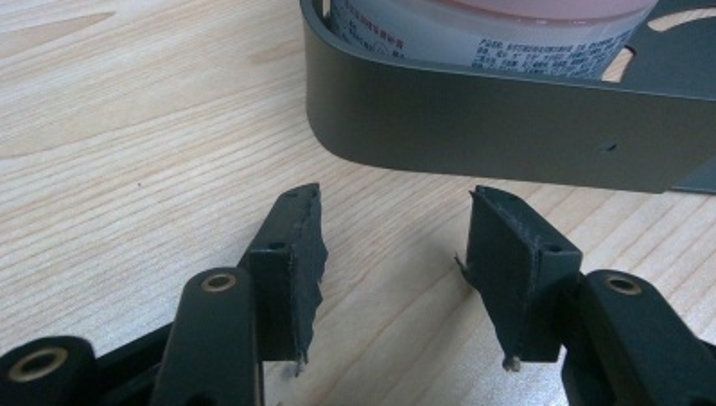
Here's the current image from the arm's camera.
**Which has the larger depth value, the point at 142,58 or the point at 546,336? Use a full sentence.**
Of the pair the point at 142,58 and the point at 546,336, the one farther out is the point at 142,58.

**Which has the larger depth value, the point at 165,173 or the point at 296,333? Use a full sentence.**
Of the pair the point at 165,173 and the point at 296,333, the one farther out is the point at 165,173.

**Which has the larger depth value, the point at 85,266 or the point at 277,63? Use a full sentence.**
Of the pair the point at 85,266 and the point at 277,63, the one farther out is the point at 277,63.

